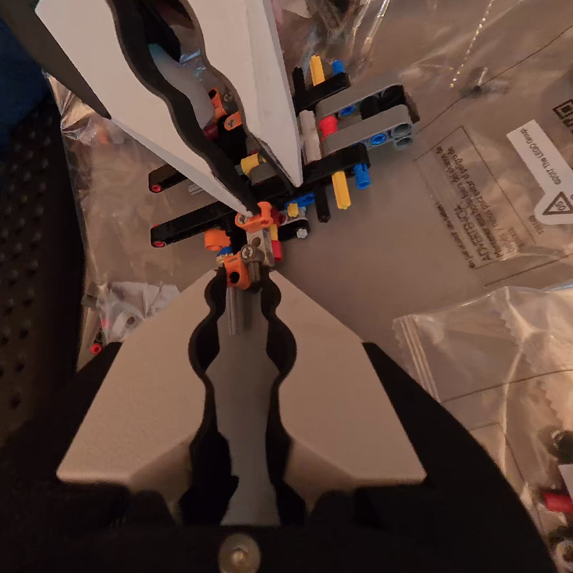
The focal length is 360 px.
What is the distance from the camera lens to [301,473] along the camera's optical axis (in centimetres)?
7.0

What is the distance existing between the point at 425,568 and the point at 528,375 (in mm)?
91

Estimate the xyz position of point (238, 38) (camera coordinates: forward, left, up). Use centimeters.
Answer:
(11.4, 1.6, 7.5)

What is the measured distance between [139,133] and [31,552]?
5.12 inches

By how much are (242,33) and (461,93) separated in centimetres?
9.4

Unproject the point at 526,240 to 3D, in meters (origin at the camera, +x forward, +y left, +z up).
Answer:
(0.135, -0.079, 0.014)

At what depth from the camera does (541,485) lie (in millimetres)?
110

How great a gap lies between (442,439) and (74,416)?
0.073m

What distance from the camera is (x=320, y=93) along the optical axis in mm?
152

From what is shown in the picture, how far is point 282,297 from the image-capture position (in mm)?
114

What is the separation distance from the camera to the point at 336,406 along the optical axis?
7.7 cm

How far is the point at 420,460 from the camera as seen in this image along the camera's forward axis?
68 mm

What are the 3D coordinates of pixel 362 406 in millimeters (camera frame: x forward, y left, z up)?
(78, -15, -26)

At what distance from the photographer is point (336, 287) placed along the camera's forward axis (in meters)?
0.160

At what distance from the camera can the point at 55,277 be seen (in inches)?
8.72

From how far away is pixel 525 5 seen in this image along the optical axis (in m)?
0.163
